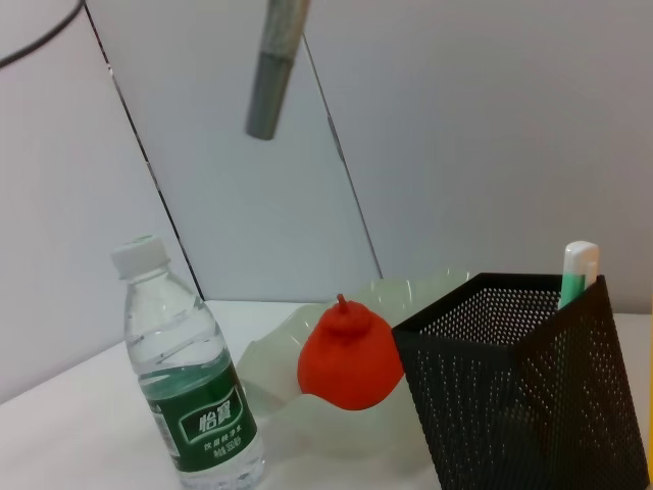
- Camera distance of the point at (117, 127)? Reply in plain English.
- The point at (117, 127) has a depth from the camera of 89.8cm.
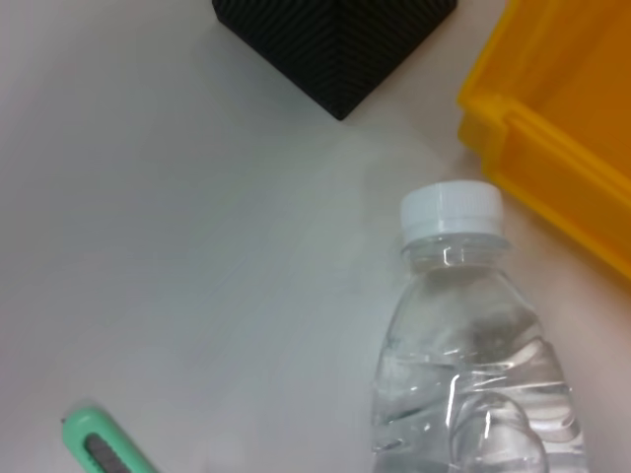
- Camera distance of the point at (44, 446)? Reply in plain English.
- The point at (44, 446) has a depth from the camera of 20.7cm.
